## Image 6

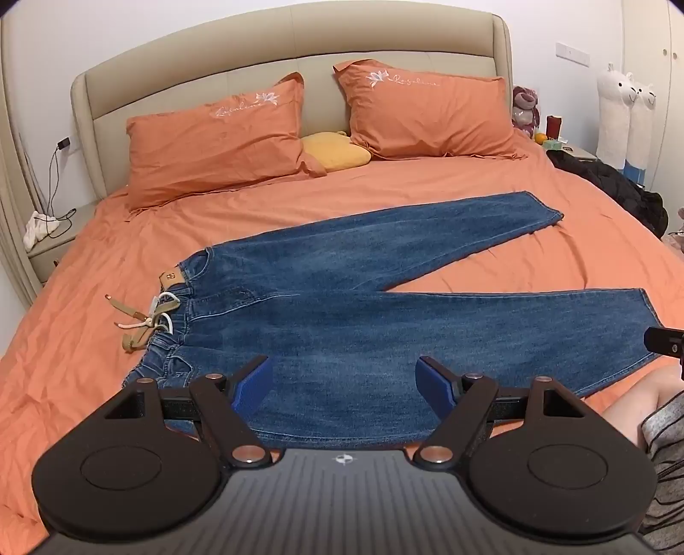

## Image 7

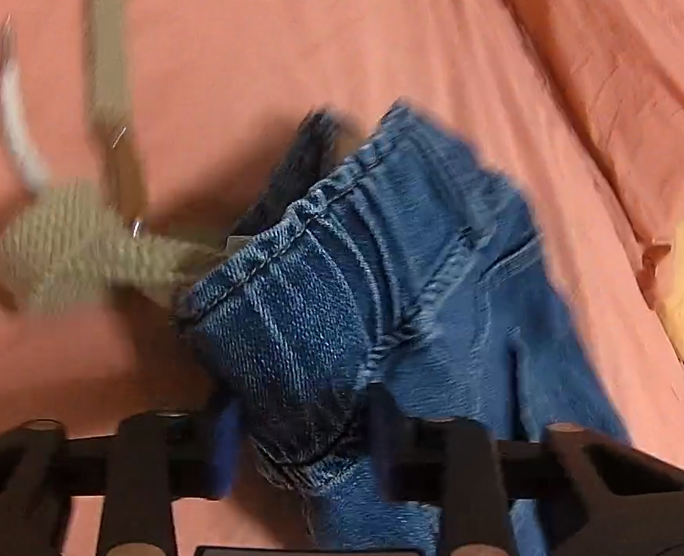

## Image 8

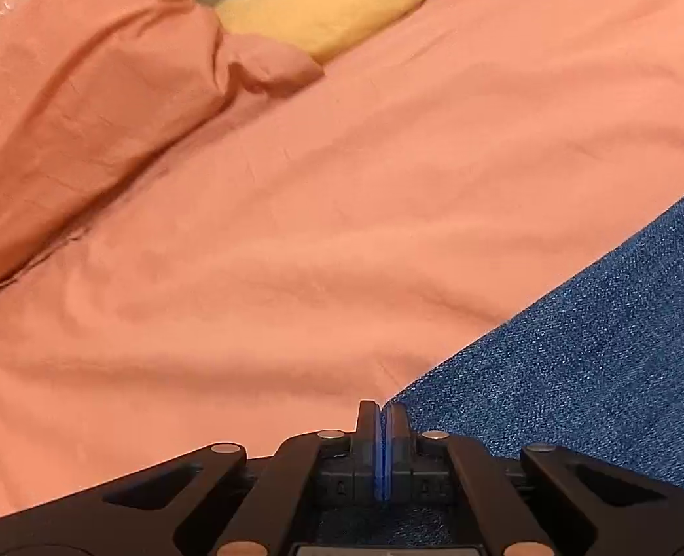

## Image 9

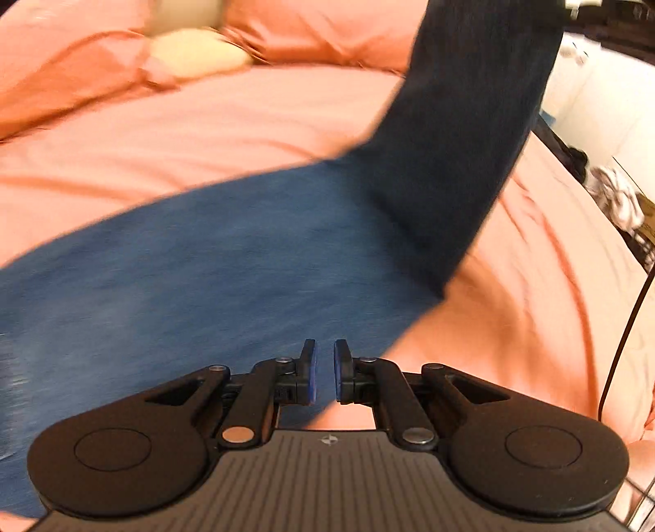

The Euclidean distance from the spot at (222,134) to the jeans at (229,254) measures 20.5 centimeters.
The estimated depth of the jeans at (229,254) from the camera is 26.3 centimeters.
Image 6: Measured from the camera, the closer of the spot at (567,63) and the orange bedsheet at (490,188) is the orange bedsheet at (490,188).
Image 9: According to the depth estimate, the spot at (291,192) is 31.8 centimeters from the camera.
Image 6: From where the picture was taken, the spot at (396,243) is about 62.3 centimeters away.
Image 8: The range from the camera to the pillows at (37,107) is 43.4 centimeters.
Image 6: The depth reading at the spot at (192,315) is 50.7 centimeters.
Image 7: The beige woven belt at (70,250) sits 16.2 centimeters from the camera.
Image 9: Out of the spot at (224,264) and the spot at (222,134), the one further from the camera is the spot at (222,134).
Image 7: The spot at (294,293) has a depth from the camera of 14.6 centimeters.
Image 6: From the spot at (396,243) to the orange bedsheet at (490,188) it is 41.4 centimeters.
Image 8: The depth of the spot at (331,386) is 22.1 centimeters.
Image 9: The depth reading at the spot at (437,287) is 27.6 centimeters.
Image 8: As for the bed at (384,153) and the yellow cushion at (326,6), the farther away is the yellow cushion.
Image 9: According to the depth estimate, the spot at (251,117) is 39.2 centimeters from the camera.
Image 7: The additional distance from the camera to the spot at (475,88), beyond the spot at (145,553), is 42.8 centimeters.
